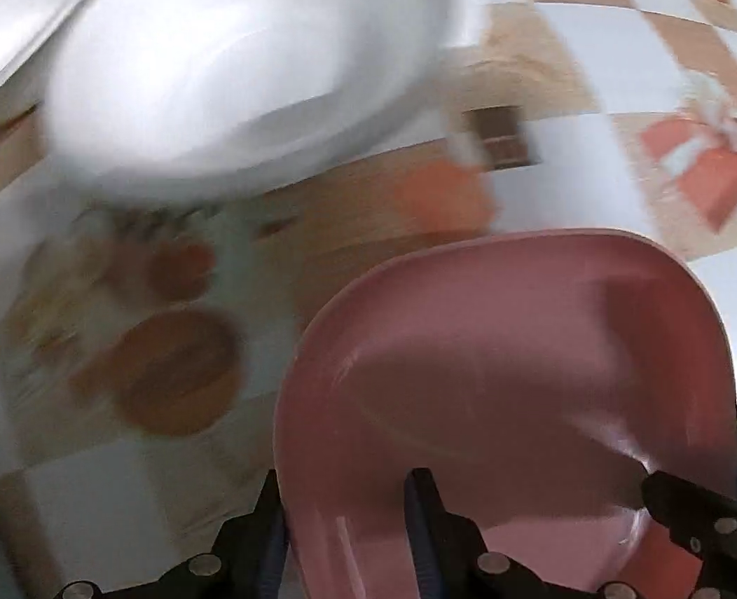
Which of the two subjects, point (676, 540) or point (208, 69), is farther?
point (208, 69)

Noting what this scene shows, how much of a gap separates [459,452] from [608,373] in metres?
0.06

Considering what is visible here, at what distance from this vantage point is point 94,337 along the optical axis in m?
0.13

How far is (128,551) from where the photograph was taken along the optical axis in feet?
0.40

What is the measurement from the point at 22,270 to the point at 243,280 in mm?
106

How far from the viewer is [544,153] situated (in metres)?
0.14

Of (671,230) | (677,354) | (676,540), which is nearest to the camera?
(676,540)

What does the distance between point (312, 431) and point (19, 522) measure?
0.15 m

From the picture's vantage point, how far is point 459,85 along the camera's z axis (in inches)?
5.70

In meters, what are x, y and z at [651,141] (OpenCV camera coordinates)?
(0.115, -0.071, 0.142)

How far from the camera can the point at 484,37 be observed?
0.15m

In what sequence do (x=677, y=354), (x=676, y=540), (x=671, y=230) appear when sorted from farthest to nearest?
(x=671, y=230), (x=677, y=354), (x=676, y=540)

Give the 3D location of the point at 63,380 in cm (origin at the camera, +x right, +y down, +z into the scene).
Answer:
(-11.6, 2.6, 13.2)

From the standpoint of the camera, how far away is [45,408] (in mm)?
131

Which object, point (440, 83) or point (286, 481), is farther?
point (440, 83)

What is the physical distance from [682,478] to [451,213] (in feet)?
0.38

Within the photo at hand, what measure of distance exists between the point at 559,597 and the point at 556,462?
0.06 metres

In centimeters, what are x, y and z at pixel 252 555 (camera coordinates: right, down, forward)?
(-2.3, 5.1, 7.3)

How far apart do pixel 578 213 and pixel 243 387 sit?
128mm

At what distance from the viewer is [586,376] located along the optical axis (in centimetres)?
12.3

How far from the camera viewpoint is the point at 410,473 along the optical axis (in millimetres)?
115

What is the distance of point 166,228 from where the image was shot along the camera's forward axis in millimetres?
139
